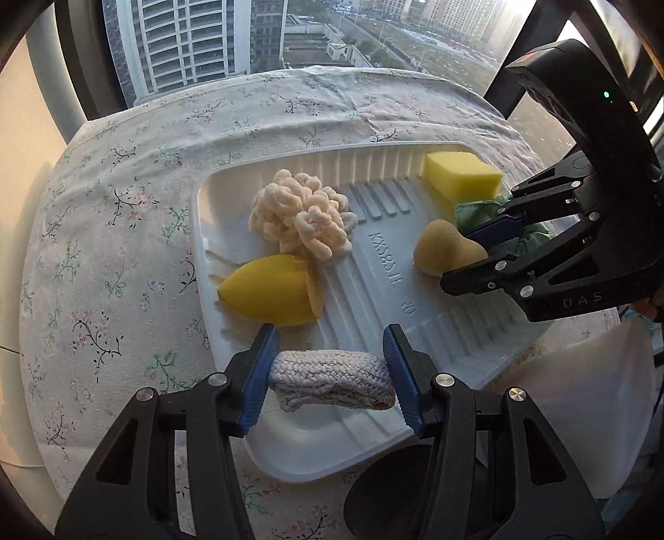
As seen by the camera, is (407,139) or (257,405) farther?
(407,139)

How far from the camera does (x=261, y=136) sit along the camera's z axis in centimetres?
21.7

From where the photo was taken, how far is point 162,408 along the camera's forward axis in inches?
2.42

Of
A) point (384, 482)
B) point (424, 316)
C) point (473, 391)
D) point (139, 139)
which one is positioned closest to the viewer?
point (473, 391)

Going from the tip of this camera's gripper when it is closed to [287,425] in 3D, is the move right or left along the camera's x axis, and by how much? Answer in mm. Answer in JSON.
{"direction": "left", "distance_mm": 24}

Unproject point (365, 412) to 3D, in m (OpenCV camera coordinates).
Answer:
(0.022, 0.088, 0.135)

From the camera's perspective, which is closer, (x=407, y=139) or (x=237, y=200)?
(x=237, y=200)

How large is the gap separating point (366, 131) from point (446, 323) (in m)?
0.205

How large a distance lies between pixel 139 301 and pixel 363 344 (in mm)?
155

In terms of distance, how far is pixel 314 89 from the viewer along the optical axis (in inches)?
10.84

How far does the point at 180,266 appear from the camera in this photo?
156 millimetres

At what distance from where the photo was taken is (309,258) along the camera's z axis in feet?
0.447

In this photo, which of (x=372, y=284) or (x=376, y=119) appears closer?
(x=372, y=284)

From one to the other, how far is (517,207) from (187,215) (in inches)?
9.46

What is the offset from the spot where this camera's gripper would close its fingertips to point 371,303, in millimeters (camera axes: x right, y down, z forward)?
(28, -10, 36)

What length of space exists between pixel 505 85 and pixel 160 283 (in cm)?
97.9

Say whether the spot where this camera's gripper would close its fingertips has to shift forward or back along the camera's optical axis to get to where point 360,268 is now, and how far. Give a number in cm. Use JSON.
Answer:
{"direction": "forward", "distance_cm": 4.5}

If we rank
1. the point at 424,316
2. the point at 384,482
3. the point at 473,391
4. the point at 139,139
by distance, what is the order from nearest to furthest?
the point at 473,391, the point at 384,482, the point at 424,316, the point at 139,139

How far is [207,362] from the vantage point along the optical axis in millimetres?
135

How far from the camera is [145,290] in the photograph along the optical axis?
144 millimetres

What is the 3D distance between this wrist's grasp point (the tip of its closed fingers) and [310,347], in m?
0.026

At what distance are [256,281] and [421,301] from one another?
0.376 feet

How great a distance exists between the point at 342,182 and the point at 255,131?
104 millimetres

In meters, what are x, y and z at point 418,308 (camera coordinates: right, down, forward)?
(0.062, 0.030, 0.170)

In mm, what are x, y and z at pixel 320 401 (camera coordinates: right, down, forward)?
(-4, 57, 96)

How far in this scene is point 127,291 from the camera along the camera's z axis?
14.0 cm

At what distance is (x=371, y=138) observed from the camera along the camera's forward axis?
0.787ft
